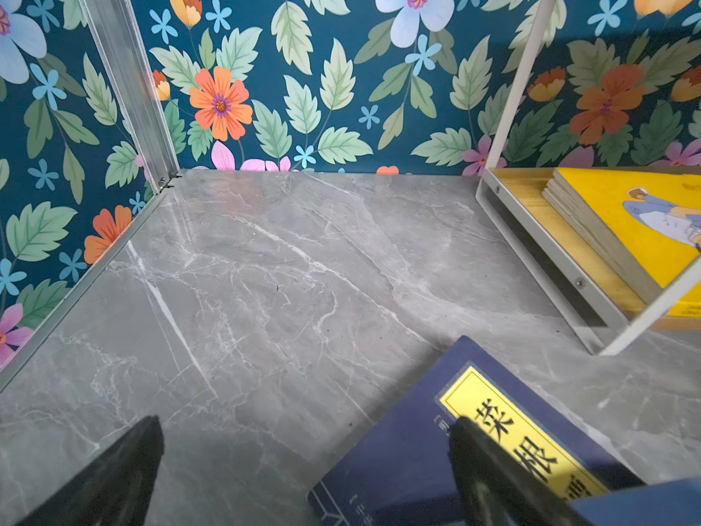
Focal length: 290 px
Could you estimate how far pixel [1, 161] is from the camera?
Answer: Approximately 21.8 centimeters.
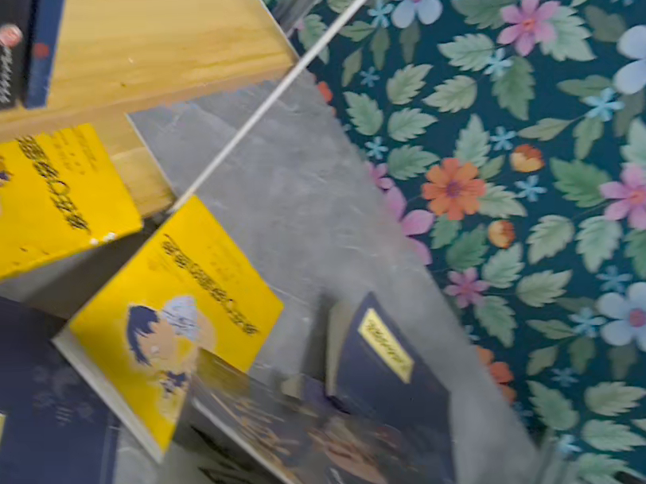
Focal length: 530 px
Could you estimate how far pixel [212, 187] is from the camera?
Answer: Approximately 57.5 centimeters.
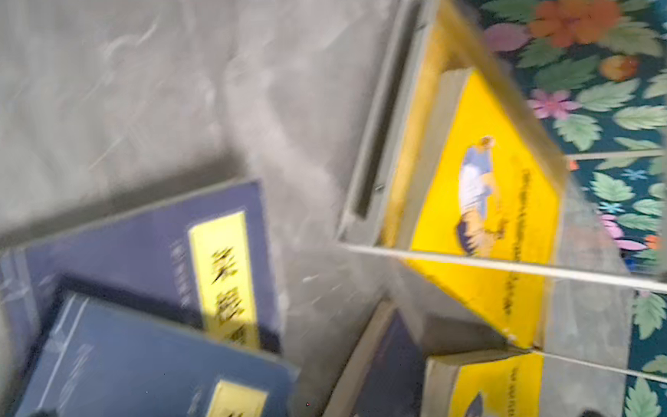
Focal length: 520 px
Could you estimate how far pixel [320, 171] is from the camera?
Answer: Approximately 35.4 centimeters.
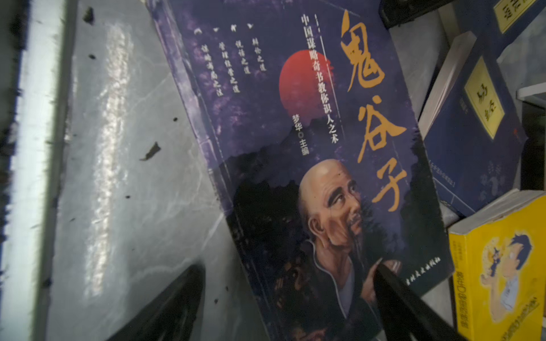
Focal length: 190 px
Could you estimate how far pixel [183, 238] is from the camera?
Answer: Approximately 9.4 centimeters.
